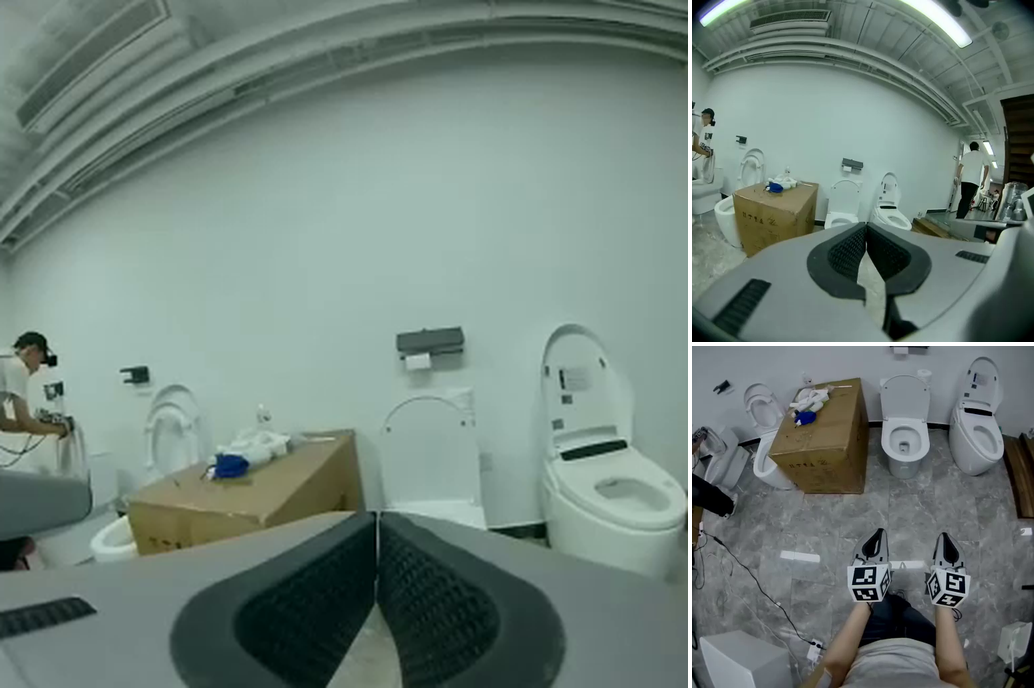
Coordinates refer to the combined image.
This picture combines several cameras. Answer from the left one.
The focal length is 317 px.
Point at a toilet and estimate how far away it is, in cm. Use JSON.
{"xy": [430, 459], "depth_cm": 112.4}
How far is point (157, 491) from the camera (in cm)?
87.0
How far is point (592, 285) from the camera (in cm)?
126.7
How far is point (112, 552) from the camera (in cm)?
79.7
